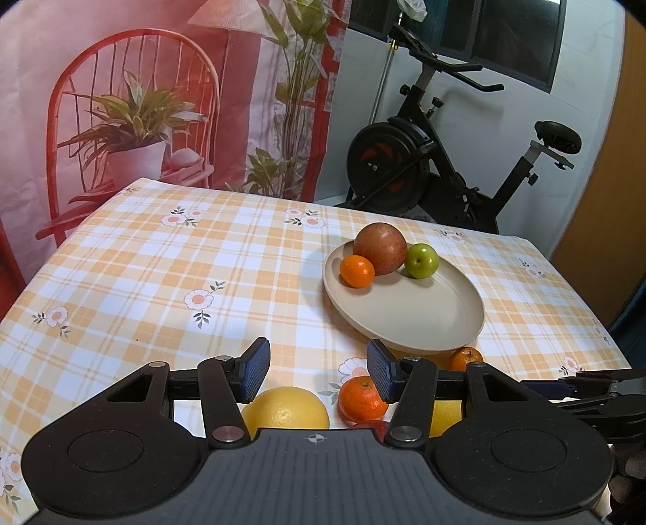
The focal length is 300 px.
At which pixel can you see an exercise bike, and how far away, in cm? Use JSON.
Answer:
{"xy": [444, 162], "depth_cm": 117.6}

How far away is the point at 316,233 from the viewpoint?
441mm

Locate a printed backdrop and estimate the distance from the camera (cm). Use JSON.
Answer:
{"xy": [121, 101], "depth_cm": 41.2}

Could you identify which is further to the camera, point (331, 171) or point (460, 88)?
point (331, 171)

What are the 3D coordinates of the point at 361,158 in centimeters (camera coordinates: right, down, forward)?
(23.2, -59.2, 146.0)

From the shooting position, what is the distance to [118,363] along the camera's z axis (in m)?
0.216

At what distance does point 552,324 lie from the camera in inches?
13.96

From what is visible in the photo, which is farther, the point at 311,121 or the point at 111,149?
the point at 311,121

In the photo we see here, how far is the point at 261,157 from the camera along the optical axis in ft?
2.723

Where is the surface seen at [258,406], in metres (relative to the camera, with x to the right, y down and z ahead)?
(-0.036, 0.082, 0.172)

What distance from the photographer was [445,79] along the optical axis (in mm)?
1228

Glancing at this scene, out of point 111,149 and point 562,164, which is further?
point 562,164

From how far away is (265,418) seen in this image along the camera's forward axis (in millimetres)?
164

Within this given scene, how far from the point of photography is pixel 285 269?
36.2 centimetres

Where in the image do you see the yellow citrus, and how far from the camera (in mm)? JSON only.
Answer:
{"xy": [285, 408], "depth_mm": 171}

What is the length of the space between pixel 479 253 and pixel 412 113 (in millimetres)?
995

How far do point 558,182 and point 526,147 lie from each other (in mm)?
224

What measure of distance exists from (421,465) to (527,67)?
174.6 cm

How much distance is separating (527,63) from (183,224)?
1681 millimetres

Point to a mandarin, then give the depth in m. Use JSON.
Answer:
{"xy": [360, 398], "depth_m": 0.207}

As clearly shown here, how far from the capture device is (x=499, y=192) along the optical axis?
103.7 centimetres
